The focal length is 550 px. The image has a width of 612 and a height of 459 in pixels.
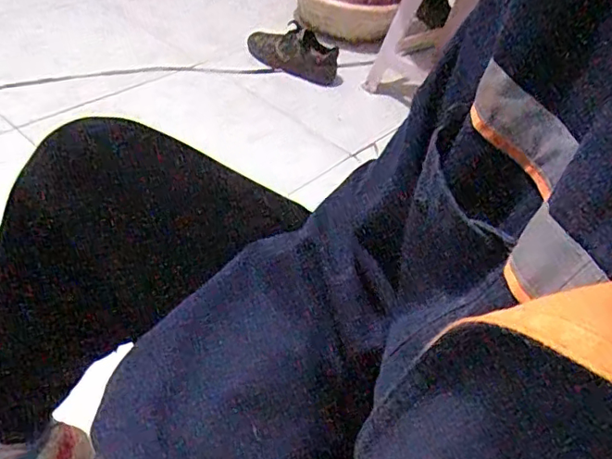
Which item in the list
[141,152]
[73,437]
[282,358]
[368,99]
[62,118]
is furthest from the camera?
[368,99]

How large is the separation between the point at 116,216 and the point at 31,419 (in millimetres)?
278

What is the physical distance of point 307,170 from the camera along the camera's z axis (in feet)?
4.380

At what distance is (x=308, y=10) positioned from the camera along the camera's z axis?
1455 millimetres

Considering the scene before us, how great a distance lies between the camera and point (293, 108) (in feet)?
4.492

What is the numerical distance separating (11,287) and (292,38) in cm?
109.4

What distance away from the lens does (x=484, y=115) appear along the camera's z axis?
23.5 centimetres

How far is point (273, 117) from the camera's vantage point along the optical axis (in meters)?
1.336

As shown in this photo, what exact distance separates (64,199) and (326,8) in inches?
48.14

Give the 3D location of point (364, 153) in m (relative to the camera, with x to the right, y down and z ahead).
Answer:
(0.133, -0.174, 1.254)

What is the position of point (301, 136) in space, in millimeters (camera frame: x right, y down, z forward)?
(-11, -222, 1315)

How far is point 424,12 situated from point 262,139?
54.1 centimetres

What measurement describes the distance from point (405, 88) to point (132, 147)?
46.22 inches

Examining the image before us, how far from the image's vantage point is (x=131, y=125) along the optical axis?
1.318ft

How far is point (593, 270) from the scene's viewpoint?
15.1 cm

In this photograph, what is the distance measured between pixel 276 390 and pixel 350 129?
108.8 centimetres

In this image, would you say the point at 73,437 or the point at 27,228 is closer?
the point at 27,228

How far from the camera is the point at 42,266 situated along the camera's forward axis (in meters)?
0.479

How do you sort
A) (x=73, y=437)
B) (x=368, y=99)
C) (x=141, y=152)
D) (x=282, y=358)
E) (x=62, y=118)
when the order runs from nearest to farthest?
(x=282, y=358) → (x=141, y=152) → (x=73, y=437) → (x=62, y=118) → (x=368, y=99)

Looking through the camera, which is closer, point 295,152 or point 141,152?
point 141,152

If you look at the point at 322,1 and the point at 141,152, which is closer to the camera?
the point at 141,152

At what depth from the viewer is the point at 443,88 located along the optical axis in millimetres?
297

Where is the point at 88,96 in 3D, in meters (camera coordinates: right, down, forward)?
(-0.503, -0.307, 1.272)
